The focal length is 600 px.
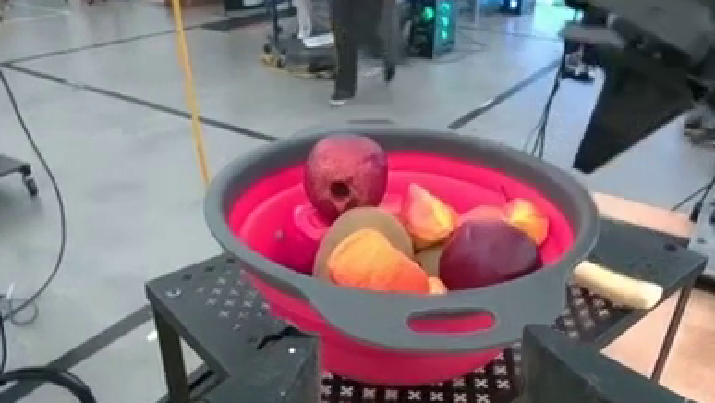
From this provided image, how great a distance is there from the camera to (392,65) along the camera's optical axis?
468.9 cm

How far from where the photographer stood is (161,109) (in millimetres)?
3850

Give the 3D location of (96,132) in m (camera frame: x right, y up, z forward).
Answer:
(-1.504, 0.396, 3.489)

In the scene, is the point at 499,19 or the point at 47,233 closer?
the point at 47,233

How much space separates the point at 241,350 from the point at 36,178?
302.0 cm

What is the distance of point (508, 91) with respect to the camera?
4.219m

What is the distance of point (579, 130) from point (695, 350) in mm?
3179

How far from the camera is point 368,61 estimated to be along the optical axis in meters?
4.925

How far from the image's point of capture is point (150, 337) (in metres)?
1.837

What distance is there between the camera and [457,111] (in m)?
3.811

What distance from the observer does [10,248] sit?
2334 millimetres

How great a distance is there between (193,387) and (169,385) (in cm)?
4.4

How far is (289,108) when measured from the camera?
12.815 ft

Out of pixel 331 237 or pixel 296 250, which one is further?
pixel 296 250

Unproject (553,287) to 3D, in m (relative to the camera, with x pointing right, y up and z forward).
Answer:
(0.078, -0.035, 0.237)

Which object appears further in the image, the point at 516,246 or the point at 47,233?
the point at 47,233

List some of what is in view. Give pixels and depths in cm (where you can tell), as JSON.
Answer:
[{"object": "fruit", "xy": [387, 233]}, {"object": "yellow-handled knife", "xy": [618, 287], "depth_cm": 36.0}]

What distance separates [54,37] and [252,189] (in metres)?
5.889
